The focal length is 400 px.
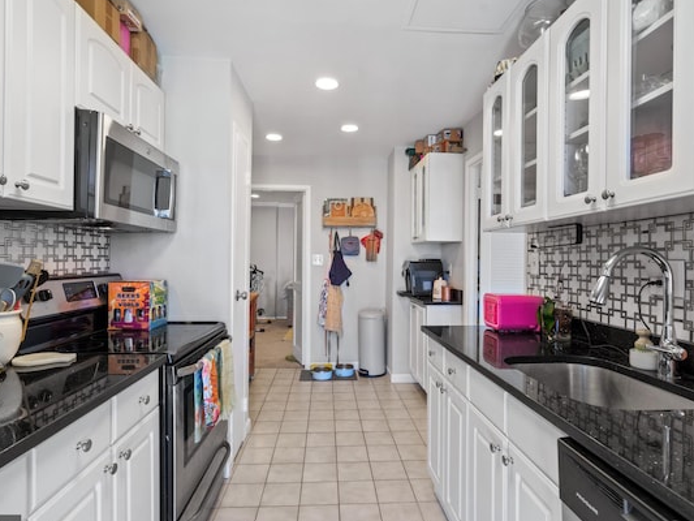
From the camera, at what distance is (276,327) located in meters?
7.05

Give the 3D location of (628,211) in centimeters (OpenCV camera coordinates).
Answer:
(91, -16, 129)

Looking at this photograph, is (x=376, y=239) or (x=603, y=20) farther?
(x=376, y=239)

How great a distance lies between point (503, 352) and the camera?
156cm

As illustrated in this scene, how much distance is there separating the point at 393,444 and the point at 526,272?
140cm

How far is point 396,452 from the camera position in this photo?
2.52 meters

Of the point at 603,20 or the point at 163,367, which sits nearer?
the point at 603,20

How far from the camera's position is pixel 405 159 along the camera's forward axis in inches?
157

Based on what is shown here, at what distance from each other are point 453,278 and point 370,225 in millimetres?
1143

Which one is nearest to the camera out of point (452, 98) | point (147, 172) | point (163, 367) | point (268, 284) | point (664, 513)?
point (664, 513)

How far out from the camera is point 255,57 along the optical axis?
7.45 ft

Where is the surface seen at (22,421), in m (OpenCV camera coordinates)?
(-0.70, 0.35, 0.86)

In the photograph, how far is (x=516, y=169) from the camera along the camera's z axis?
176 centimetres

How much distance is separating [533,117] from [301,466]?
218 centimetres

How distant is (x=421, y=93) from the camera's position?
2.73 metres

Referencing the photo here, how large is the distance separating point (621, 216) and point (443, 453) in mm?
1250

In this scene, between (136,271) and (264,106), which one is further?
(264,106)

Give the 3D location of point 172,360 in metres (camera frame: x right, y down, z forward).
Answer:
(-0.66, 0.38, 1.52)

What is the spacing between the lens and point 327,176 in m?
4.35

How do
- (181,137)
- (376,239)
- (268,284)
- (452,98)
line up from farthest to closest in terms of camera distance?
(268,284), (376,239), (452,98), (181,137)

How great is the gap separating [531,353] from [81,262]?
7.04 ft

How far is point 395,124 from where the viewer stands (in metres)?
3.34

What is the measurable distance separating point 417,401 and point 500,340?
187cm
